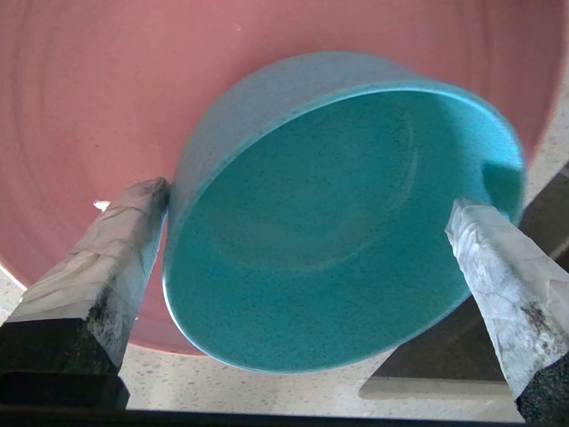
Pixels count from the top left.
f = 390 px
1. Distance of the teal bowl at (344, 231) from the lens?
approx. 0.171 m
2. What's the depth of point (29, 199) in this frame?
approx. 0.130 m
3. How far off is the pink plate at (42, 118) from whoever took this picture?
approx. 0.121 m
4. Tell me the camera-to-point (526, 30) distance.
approx. 0.144 m
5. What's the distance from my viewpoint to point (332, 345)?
approx. 0.155 m
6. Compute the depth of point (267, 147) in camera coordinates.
approx. 0.149 m
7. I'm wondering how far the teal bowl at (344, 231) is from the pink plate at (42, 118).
approx. 0.121 m
